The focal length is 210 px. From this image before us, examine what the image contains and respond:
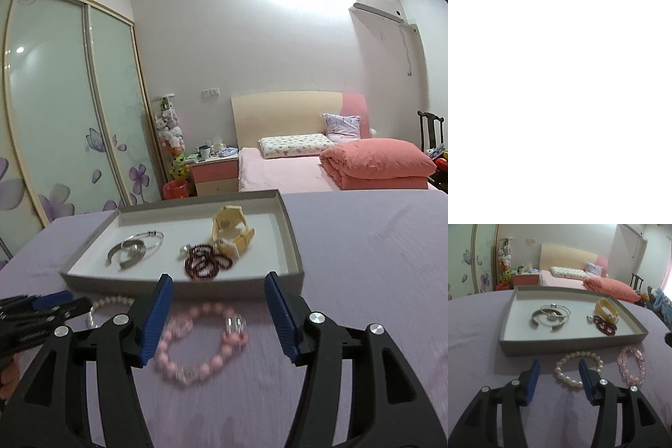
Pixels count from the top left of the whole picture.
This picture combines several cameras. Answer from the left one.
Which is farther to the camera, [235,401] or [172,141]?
[172,141]

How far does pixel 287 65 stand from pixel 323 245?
2.200m

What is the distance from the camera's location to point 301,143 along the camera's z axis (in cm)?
165.8

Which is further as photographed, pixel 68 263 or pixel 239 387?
pixel 68 263

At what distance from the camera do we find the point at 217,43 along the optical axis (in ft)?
5.220

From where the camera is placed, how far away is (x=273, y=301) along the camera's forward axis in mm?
98

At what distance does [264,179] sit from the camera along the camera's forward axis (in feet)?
4.388

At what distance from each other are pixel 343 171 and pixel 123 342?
49.41 inches

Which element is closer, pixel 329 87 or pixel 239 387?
pixel 239 387

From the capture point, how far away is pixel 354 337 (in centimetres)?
6.7

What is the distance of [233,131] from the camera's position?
207.0 cm

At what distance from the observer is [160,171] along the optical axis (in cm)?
226.3

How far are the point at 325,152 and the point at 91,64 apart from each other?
6.016 ft

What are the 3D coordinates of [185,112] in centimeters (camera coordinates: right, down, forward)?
(-40.0, -118.0, 200.1)

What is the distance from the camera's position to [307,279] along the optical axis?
222mm

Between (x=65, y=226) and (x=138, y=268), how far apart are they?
0.389 metres

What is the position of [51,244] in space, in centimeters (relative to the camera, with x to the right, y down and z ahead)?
(-43.5, 5.2, 40.4)
